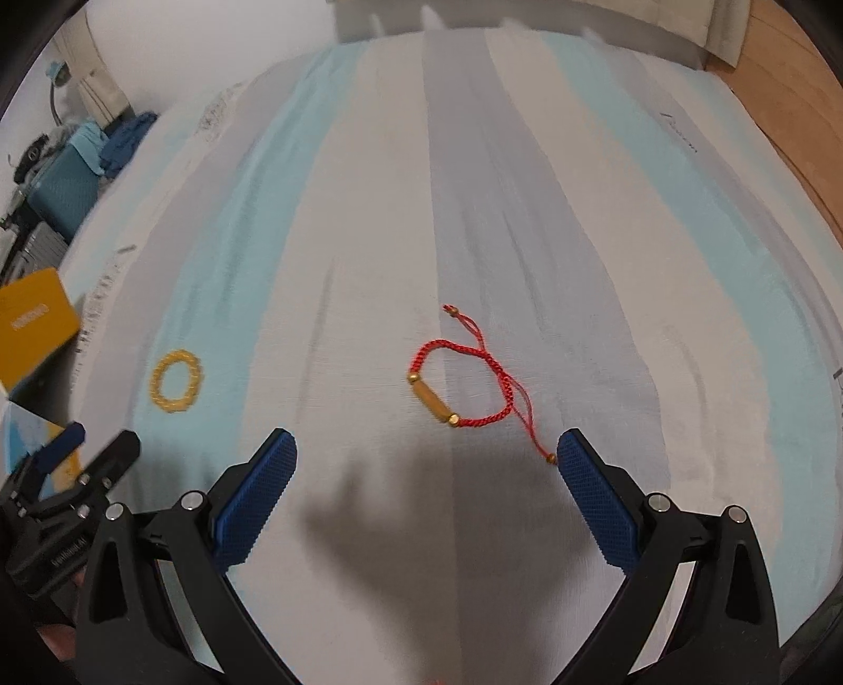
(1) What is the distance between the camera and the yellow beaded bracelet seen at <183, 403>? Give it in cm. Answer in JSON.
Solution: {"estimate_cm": 21}
